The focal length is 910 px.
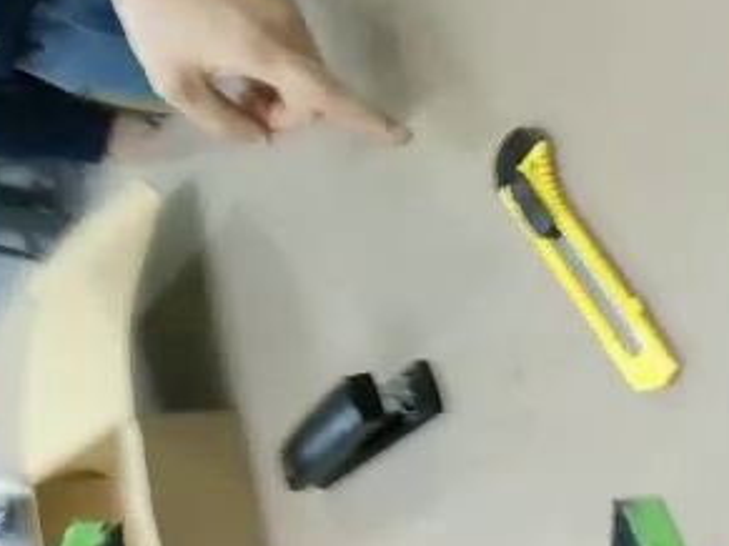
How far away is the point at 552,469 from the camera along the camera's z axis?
0.425m

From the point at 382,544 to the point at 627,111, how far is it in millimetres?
284

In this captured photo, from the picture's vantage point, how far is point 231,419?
633mm

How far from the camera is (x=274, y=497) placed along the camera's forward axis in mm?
603

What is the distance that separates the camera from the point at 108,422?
61.6 centimetres

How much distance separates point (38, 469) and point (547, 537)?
1.551 ft

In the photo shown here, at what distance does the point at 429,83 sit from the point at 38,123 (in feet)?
1.633

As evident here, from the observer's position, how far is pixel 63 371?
711mm

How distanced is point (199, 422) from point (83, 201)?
268.0cm

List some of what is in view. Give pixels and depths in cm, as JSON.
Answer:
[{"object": "knife", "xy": [589, 266], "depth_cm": 41.2}, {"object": "black stapler", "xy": [356, 427], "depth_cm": 46.3}]

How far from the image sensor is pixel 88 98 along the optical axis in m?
0.857

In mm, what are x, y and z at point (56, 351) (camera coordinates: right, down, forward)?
(-263, 68, 740)

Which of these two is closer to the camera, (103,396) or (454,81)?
(454,81)

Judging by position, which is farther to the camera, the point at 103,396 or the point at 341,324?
the point at 103,396

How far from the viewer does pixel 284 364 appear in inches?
23.59

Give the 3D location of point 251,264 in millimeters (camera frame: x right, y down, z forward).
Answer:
(-79, -6, 633)

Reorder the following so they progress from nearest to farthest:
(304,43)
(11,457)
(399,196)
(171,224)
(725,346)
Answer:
(725,346), (304,43), (399,196), (171,224), (11,457)

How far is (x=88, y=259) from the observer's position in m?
0.750
